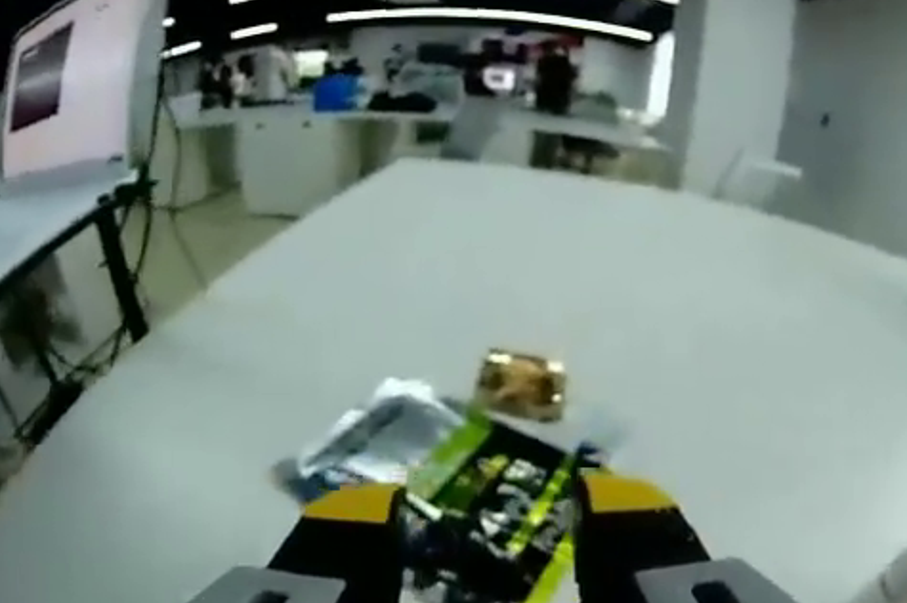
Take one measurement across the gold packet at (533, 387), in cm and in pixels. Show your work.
Real span ≈ 6.3 cm
Edges: (479, 377), (565, 394)
Span in pixels = √((565 − 479)² + (394 − 377)²) = 88 px
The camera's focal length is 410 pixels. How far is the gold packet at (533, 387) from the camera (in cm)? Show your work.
Distance from the camera = focal length × real span ÷ span in pixels = 410 × 6.3 ÷ 88 = 29.4 cm
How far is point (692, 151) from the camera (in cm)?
237.5
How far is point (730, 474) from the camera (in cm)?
21.3
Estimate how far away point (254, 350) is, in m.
0.290
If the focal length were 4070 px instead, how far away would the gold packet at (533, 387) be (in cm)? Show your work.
Distance from the camera = focal length × real span ÷ span in pixels = 4070 × 6.3 ÷ 88 = 291.4 cm
